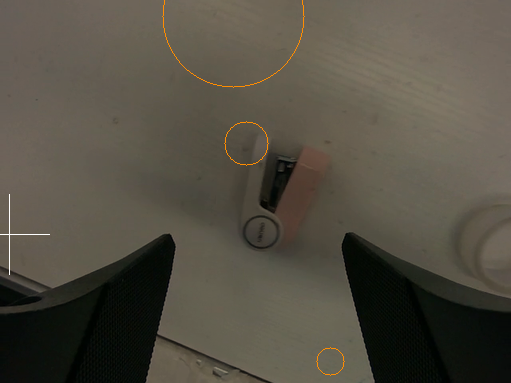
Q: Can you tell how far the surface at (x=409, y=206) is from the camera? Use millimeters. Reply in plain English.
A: Measured from the camera, the surface at (x=409, y=206) is 194 mm away.
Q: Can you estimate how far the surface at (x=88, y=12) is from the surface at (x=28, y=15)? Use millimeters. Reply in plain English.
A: The distance of the surface at (x=28, y=15) from the surface at (x=88, y=12) is about 38 mm.
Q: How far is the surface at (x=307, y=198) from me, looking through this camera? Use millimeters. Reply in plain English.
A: From the lens, the surface at (x=307, y=198) is about 177 mm away.
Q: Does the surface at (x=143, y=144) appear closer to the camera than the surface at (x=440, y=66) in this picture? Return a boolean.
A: false
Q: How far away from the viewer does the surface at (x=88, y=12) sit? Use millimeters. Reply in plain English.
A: From the viewpoint of this photo, the surface at (x=88, y=12) is 182 mm away.
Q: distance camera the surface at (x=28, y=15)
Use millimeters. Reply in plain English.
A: The surface at (x=28, y=15) lies at roughly 186 mm from the camera.
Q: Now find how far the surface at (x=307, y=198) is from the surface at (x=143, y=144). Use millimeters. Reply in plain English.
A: The surface at (x=143, y=144) and the surface at (x=307, y=198) are 111 mm apart.
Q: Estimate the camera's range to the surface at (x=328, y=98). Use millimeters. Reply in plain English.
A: From the lens, the surface at (x=328, y=98) is about 182 mm away.
